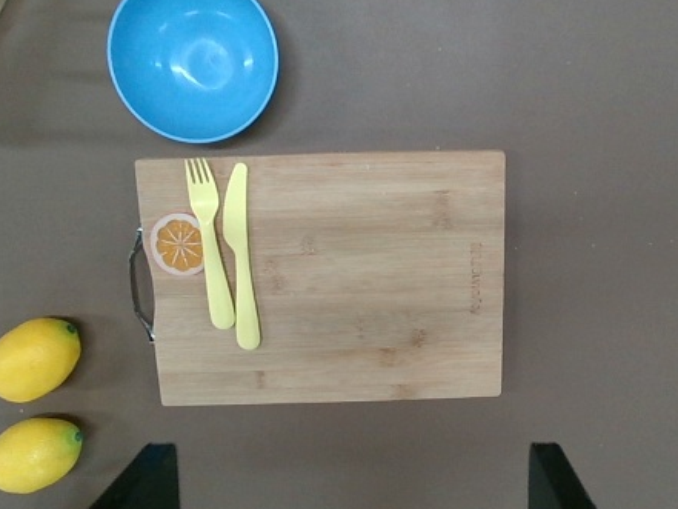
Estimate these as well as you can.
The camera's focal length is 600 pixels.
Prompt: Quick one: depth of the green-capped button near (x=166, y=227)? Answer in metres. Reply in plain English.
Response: No green-capped button in view, so I can't say.

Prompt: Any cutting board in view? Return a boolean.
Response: True

